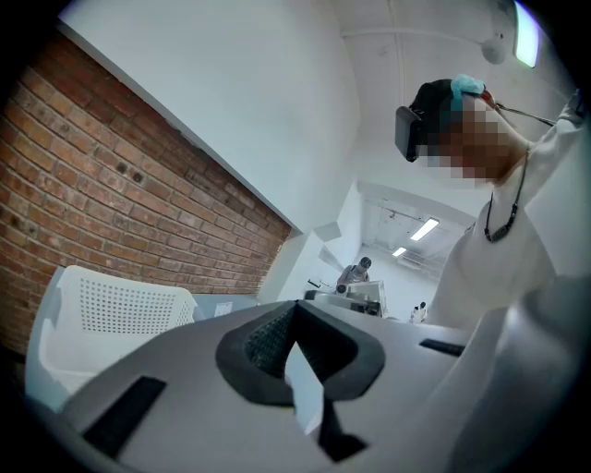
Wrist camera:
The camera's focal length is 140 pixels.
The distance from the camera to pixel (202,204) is 56 cm.
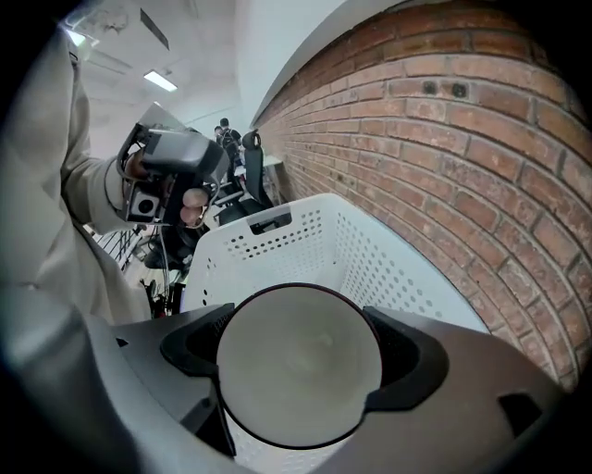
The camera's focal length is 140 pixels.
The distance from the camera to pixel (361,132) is 40 cm.
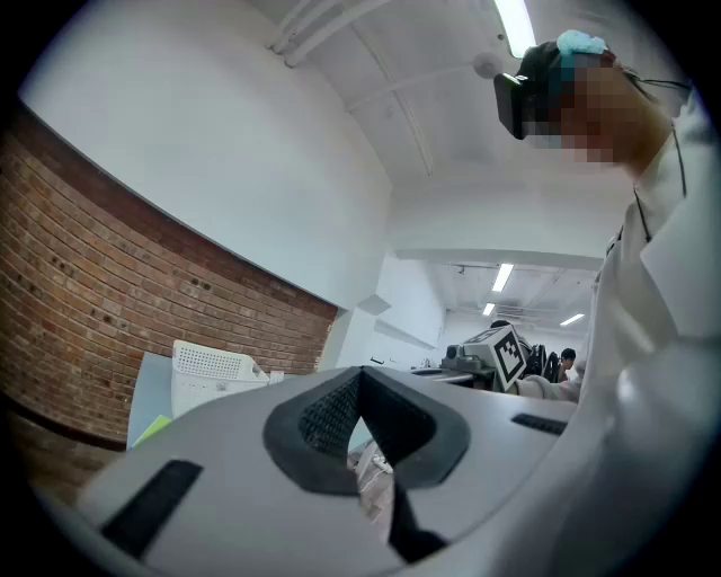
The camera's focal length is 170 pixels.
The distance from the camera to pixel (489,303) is 424 cm.
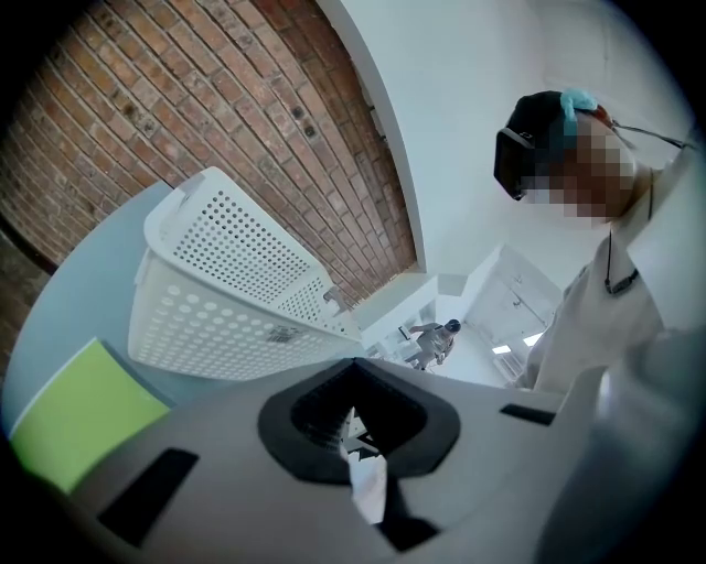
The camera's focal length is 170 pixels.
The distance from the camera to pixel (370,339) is 137 cm.
